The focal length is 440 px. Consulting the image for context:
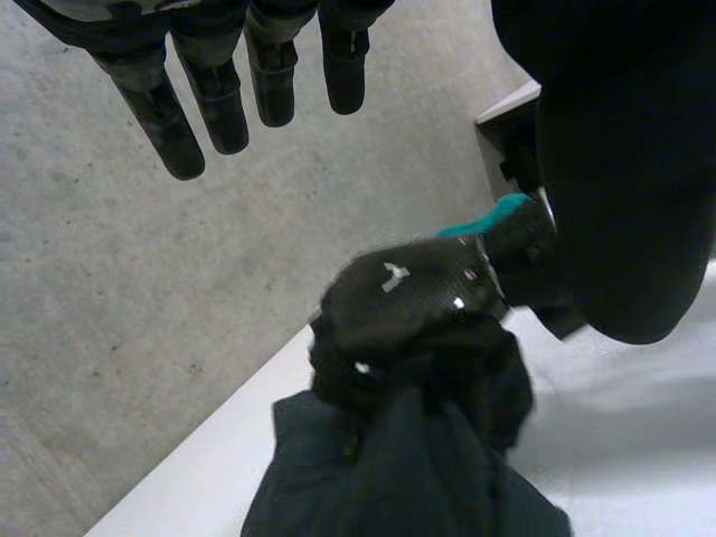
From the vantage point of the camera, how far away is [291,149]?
923 mm

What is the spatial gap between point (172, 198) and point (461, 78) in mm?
1339

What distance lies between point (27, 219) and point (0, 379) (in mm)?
196

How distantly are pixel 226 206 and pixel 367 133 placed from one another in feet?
1.658

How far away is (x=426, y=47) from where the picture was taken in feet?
4.910

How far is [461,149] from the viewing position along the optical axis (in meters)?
1.546

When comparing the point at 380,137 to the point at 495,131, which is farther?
the point at 495,131

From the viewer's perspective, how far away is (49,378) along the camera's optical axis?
534mm

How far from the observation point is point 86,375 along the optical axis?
22.22 inches

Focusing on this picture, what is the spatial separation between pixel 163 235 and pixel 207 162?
0.163m

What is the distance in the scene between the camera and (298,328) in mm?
839

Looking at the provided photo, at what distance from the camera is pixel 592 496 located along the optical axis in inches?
10.29

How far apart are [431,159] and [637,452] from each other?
118.4 centimetres

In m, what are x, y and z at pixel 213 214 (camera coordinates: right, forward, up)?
(-0.250, 0.752, 0.100)

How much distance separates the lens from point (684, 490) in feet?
0.787

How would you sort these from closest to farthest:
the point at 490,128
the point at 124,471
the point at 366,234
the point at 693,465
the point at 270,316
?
1. the point at 693,465
2. the point at 124,471
3. the point at 270,316
4. the point at 366,234
5. the point at 490,128

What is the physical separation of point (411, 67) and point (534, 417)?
1292 mm

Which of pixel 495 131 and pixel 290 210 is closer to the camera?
pixel 290 210

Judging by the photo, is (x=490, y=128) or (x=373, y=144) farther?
(x=490, y=128)

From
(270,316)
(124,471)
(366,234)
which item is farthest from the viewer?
(366,234)

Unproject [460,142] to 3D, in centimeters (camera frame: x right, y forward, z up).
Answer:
(35.7, 154.8, 45.8)

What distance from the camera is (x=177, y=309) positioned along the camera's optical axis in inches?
26.43

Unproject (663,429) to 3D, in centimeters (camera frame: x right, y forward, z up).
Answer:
(19.6, 28.0, -10.1)
